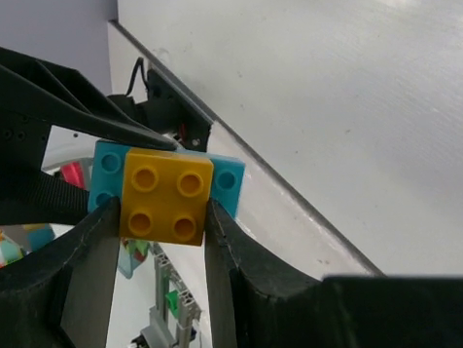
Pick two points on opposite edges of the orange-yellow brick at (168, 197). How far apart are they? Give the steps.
True size ≈ 3.1 cm
Edge pixels: (123, 191), (206, 202)
Size in pixels = √((206 - 123)² + (202 - 191)²) = 84 px
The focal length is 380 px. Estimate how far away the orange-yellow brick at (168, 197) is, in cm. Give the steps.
Distance = focal length × true size / size in pixels = 380 × 3.1 / 84 = 14.0 cm
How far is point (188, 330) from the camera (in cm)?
97.4
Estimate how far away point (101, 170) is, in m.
0.155
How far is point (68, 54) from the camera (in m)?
0.814
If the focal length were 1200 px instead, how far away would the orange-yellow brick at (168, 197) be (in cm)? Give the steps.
Distance = focal length × true size / size in pixels = 1200 × 3.1 / 84 = 44.3 cm
